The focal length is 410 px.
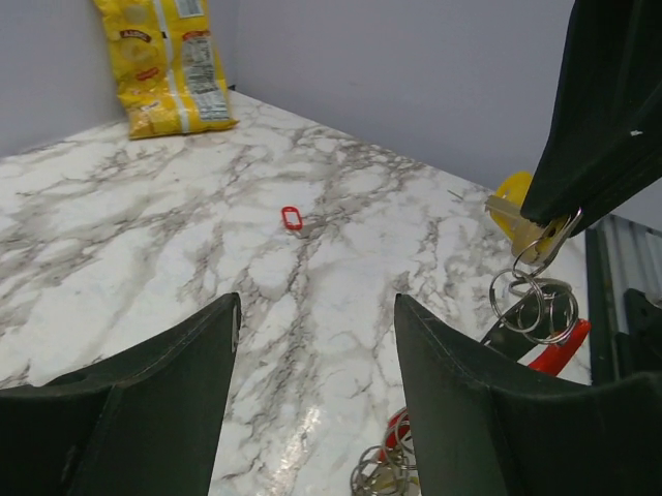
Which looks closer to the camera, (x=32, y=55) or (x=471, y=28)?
(x=32, y=55)

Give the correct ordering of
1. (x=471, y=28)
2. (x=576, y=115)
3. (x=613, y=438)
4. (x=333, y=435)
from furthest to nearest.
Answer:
(x=471, y=28) > (x=333, y=435) > (x=576, y=115) > (x=613, y=438)

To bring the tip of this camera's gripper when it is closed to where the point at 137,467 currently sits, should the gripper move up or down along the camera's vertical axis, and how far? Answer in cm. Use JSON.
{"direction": "down", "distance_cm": 2.0}

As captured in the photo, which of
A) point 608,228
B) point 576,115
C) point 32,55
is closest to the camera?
point 576,115

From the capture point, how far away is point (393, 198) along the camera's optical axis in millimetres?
591

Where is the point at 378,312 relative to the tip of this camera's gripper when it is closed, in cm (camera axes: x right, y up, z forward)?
(5.1, -4.2, 26.2)

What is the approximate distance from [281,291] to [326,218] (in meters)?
0.15

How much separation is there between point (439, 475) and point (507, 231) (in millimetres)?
92

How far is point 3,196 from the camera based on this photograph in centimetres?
44.0

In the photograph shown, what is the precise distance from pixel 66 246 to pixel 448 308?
1.304 ft

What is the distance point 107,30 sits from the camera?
0.54 metres

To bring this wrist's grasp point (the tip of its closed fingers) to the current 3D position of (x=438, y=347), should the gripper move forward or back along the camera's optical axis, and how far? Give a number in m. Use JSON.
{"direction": "back", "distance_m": 0.056}

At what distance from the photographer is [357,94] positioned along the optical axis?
2.428 feet

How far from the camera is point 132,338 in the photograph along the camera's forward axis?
33.6 centimetres

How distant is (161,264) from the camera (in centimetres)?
40.7

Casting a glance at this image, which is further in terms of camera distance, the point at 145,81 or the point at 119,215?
the point at 145,81

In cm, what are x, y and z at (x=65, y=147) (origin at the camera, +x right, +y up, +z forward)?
(-35.9, 14.2, 53.7)

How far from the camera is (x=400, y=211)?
57.0 centimetres

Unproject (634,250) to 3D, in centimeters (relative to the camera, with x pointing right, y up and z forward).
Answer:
(45.5, 0.3, 60.6)

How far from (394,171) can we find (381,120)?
0.14 meters

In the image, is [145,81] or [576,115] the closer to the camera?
[576,115]

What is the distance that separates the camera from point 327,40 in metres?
0.71

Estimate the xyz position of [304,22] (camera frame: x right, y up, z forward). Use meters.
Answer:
(-0.052, 0.411, 0.715)

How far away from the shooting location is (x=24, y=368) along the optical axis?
29.9 cm

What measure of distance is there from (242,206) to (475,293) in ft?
0.98

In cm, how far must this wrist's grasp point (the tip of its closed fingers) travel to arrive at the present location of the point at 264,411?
19.6

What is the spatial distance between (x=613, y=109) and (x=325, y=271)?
1.142ft
